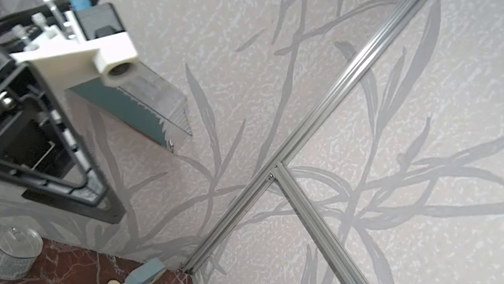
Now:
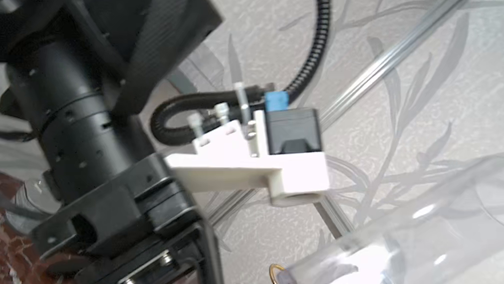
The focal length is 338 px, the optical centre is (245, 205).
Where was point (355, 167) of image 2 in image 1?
[337, 176]
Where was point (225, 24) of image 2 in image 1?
[179, 55]
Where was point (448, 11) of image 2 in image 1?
[418, 1]
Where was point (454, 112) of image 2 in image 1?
[431, 106]
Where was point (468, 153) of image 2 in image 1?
[449, 148]
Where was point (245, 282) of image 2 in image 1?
out of view
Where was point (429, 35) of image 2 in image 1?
[402, 29]
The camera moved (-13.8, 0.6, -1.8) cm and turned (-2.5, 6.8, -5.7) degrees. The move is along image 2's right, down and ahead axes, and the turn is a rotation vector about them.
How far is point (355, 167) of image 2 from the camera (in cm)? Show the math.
Match in image 1: (337, 176)
Lens distortion: small
With the camera's turn undone = (337, 176) rotated by (2.5, -6.8, 5.7) degrees = (298, 169)
Shift in x = 298 − 355 = -57 px
Pixels from centre = 298 − 245 = 53 px
Depth = (focal length × move right − pixels from centre × move ahead) ÷ shift = (338 × (-13.8) − 53 × (-1.8)) ÷ (-57) = (-4664.4 − (-95.4)) ÷ (-57) = -4569 ÷ (-57) = 80.2 cm
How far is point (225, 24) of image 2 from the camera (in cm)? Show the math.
Match in image 1: (179, 55)
Lens distortion: small, but non-square pixels can throw off triangulation
Estimated depth ≈ 64.7 cm
